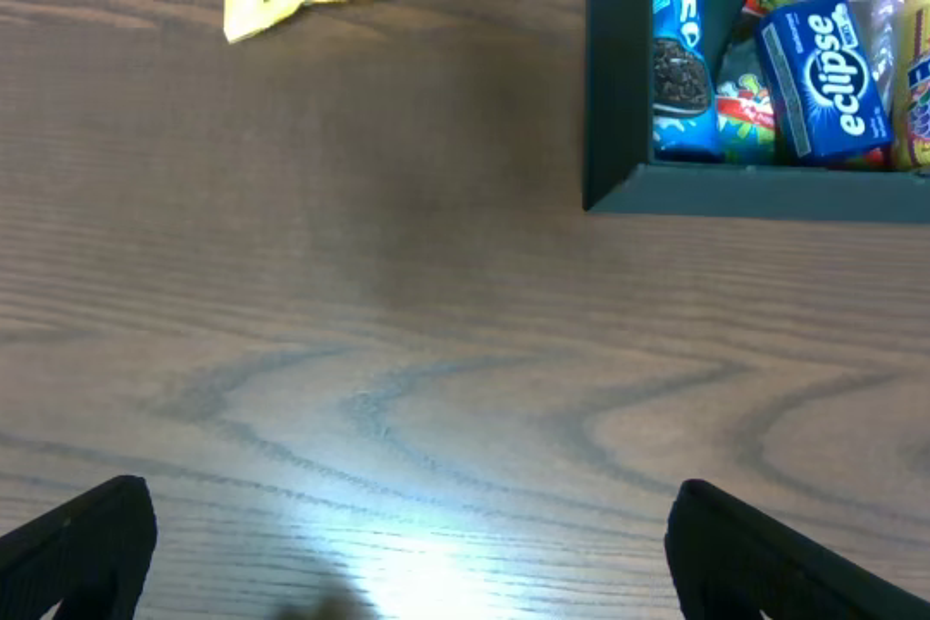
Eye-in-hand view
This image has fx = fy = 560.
Operator: From the camera's point of view, which way should the gripper move to reach the blue packet at (686, 119), right or left?
Robot: right
Operator: To turn away from the blue packet at (686, 119), should the wrist camera pan right or left?
Robot: left
